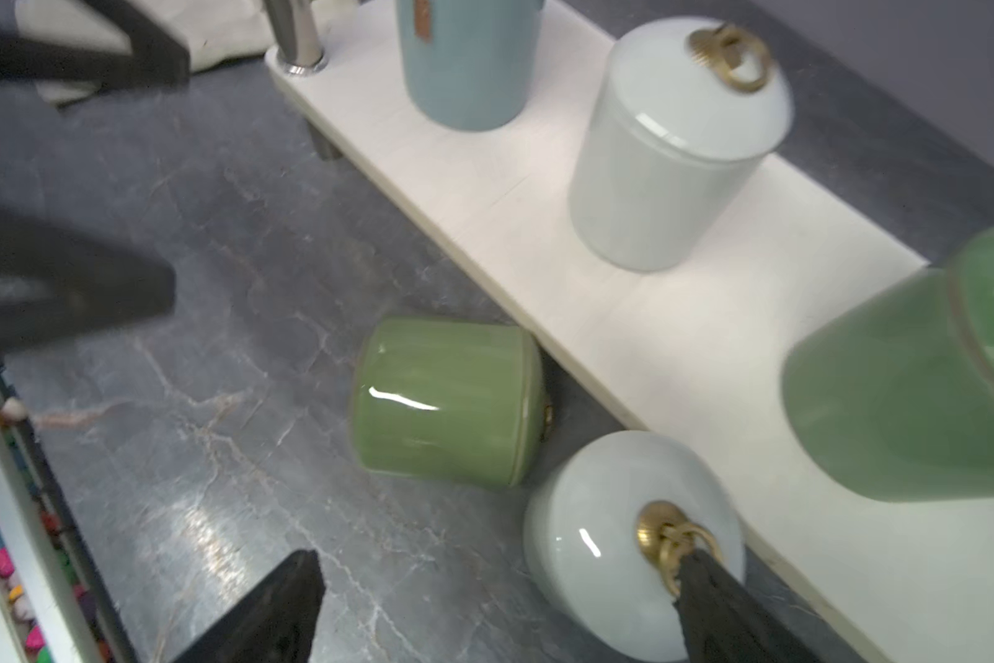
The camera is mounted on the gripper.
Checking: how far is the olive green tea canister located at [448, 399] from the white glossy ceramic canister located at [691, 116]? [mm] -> The distance is about 135 millimeters.
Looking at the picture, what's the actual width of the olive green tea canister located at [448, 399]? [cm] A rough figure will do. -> The olive green tea canister located at [448, 399]: about 8 centimeters.
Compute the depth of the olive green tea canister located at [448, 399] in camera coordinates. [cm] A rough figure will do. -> About 17 centimeters from the camera.
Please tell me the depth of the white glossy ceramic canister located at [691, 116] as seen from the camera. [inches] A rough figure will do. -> I'd estimate 6 inches.
